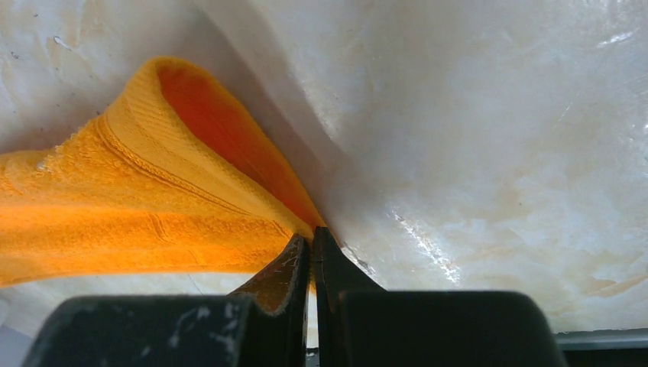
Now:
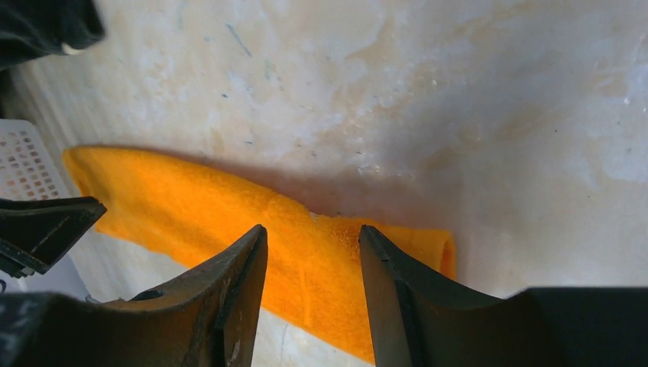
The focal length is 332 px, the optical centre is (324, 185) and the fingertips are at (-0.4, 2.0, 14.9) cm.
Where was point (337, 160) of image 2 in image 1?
[35, 44]
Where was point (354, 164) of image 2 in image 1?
[47, 35]
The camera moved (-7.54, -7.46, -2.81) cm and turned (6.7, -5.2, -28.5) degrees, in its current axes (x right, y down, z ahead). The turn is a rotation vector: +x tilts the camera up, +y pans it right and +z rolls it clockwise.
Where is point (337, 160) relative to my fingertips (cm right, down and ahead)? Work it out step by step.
In image 1: (35, 44)
Lens distortion: small
Corrected for the turn = (35, 44) rotated by (-6.7, 5.2, 28.5) degrees = (177, -5)
Shift in y = -5 − 160 = -165 px
Pixels from centre = -5 − 185 = -190 px
Depth = (focal length × move down − pixels from centre × move ahead) ÷ shift = (332 × (-7.46) − (-190) × (-2.81)) ÷ (-165) = (-2476.72 − 533.9) ÷ (-165) = -3010.62 ÷ (-165) = 18.2 cm
Right of the camera = (x − centre x) × depth ÷ focal length = (337 − 324) × 18.2 ÷ 332 = 0.7 cm
Down from the camera = (y − centre y) × depth ÷ focal length = (160 − 185) × 18.2 ÷ 332 = -1.4 cm
From the fingertips = (right, down, depth) − fingertips = (0.7, -1.4, 18.2) − (-0.4, 2.0, 14.9) = (1.1, -3.4, 3.3) cm
Between the fingers? no
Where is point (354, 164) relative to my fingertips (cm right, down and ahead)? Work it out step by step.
In image 1: (47, 35)
Lens distortion: small
Corrected for the turn = (47, 35) rotated by (-6.7, 5.2, 28.5) degrees = (190, -7)
Shift in y = -7 − 164 = -171 px
Pixels from centre = -7 − 185 = -192 px
Depth = (focal length × move down − pixels from centre × move ahead) ÷ shift = (332 × (-7.46) − (-192) × (-2.81)) ÷ (-171) = (-2476.72 − 539.52) ÷ (-171) = -3016.24 ÷ (-171) = 17.6 cm
Right of the camera = (x − centre x) × depth ÷ focal length = (354 − 324) × 17.6 ÷ 332 = 1.6 cm
Down from the camera = (y − centre y) × depth ÷ focal length = (164 − 185) × 17.6 ÷ 332 = -1.1 cm
From the fingertips = (right, down, depth) − fingertips = (1.6, -1.1, 17.6) − (-0.4, 2.0, 14.9) = (2.0, -3.1, 2.7) cm
Between the fingers? no
